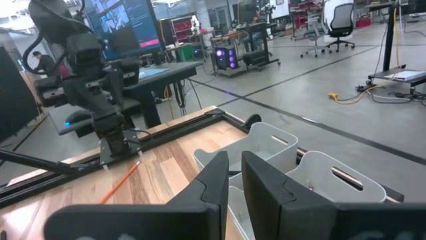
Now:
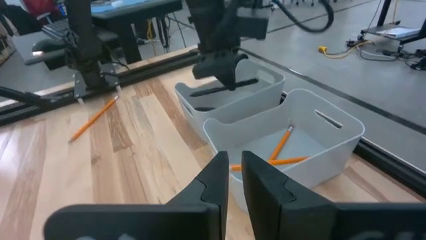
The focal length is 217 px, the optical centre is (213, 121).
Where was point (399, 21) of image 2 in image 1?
[404, 65]
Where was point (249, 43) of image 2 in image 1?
[260, 94]
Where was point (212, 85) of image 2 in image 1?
[229, 148]
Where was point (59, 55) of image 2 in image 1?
[88, 123]
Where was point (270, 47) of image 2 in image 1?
[281, 97]
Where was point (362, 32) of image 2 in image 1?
[369, 77]
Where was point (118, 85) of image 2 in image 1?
[139, 150]
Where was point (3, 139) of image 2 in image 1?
[34, 208]
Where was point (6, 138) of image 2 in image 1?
[36, 208]
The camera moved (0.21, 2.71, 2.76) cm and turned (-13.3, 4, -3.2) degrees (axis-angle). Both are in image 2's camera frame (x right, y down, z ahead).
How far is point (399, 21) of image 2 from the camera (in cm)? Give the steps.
In image 1: (404, 65)
Lens distortion: small
Corrected for the turn = (404, 65) rotated by (13.3, -4, 3.2) degrees = (397, 23)
Parallax in x = 397 − 399 = -2 px, too small to triangulate
Depth by eye ≈ 291.4 cm
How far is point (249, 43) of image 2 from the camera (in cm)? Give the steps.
In image 1: (260, 94)
Lens distortion: small
Corrected for the turn = (260, 94) rotated by (13.3, -4, 3.2) degrees = (249, 44)
Parallax in y = 44 − 43 = 1 px, too small to triangulate
Depth by eye ≈ 338.1 cm
